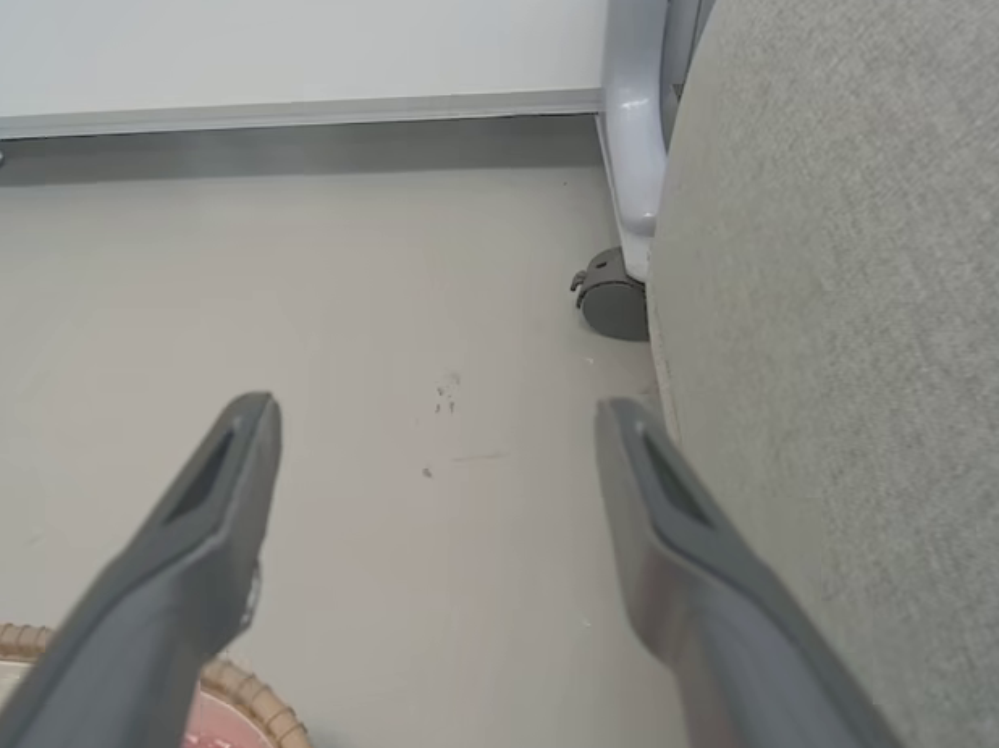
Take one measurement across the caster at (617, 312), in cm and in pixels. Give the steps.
Physical size ≈ 6.1 cm
Opposite edges: (592, 260), (632, 341)
Size in pixels = √((632 - 592)² + (341 - 260)²) = 90 px
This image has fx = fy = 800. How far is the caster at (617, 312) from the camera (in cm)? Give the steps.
Distance = focal length × physical size / size in pixels = 800 × 6.1 / 90 = 54.2 cm
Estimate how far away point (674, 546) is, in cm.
8.2
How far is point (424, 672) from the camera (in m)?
0.401
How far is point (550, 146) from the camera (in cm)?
70.3
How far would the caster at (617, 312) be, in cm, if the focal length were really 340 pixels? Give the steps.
Distance = focal length × physical size / size in pixels = 340 × 6.1 / 90 = 23.0 cm
